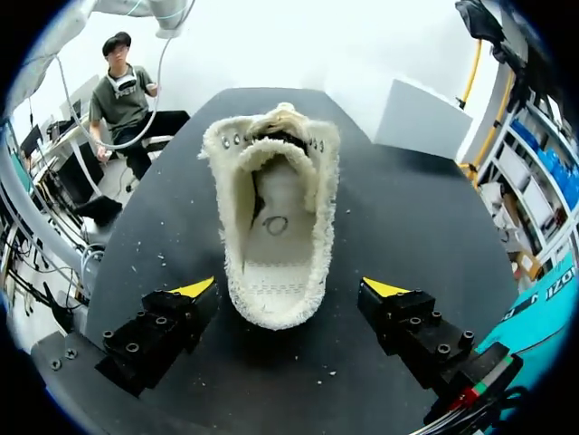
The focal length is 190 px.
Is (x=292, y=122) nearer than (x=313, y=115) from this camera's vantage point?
Yes

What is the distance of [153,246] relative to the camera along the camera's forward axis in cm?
16.4

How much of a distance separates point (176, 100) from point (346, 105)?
157.8cm

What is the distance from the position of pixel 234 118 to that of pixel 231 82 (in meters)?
1.507

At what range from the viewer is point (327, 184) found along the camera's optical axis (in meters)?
0.121

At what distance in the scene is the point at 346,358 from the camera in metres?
0.118

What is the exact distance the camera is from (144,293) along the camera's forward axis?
132mm

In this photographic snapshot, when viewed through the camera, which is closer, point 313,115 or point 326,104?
point 313,115

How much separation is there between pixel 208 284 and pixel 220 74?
163.1cm

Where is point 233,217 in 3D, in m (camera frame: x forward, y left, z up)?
(0.127, 0.039, -0.001)

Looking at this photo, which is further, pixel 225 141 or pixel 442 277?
pixel 442 277

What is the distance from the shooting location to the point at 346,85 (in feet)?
1.294

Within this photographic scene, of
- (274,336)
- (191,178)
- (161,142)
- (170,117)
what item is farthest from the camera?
(161,142)

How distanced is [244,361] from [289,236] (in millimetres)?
115

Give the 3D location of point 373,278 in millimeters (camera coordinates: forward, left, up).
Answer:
(164, -79, -60)

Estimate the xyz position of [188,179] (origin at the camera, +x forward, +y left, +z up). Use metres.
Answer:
(0.229, 0.138, 0.048)

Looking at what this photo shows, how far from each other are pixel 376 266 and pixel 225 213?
14.8 centimetres

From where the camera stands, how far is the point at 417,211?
226 millimetres

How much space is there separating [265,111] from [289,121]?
264 mm

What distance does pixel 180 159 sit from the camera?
0.260 m

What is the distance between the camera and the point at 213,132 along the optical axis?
0.119m

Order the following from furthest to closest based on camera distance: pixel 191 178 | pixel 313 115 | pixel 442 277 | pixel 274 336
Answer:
pixel 313 115, pixel 191 178, pixel 442 277, pixel 274 336

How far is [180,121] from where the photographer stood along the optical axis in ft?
3.182
